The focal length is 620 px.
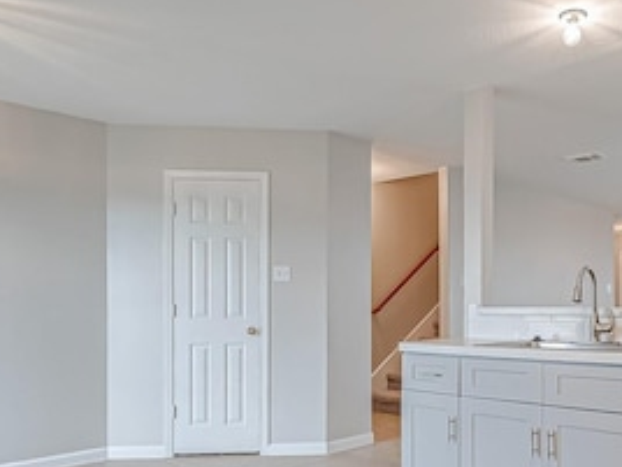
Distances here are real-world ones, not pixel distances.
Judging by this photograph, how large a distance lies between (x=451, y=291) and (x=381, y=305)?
57.9 inches

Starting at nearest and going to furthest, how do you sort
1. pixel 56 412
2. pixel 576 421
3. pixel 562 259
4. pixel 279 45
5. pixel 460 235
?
pixel 576 421 < pixel 279 45 < pixel 56 412 < pixel 460 235 < pixel 562 259

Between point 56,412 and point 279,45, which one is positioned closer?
point 279,45

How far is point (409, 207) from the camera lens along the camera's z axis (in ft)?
25.8

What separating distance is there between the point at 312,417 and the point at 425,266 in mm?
3362

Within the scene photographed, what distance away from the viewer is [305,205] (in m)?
4.92

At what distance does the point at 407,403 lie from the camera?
3.20 m

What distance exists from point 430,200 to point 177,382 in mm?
4287

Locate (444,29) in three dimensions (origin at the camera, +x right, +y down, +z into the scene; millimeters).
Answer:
(657, -965, 3007)

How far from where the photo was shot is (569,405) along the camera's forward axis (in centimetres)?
243

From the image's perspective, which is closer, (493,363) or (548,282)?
(493,363)

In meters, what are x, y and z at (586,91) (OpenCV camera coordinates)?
(1.72, -0.89, 3.71)

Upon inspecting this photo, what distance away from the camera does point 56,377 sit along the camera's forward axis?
4747 millimetres

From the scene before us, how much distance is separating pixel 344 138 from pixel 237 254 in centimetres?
123

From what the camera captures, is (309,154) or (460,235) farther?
(460,235)

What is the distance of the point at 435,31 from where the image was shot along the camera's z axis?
120 inches

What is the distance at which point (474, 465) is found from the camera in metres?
2.81

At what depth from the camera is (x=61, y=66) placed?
12.9 feet

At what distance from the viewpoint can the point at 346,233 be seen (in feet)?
16.4

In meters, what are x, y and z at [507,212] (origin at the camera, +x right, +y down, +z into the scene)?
(2.21, -0.24, 6.71)

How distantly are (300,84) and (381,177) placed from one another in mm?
2909

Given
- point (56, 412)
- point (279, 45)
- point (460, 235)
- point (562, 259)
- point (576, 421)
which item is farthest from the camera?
point (562, 259)

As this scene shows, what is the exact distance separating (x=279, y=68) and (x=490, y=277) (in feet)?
5.54
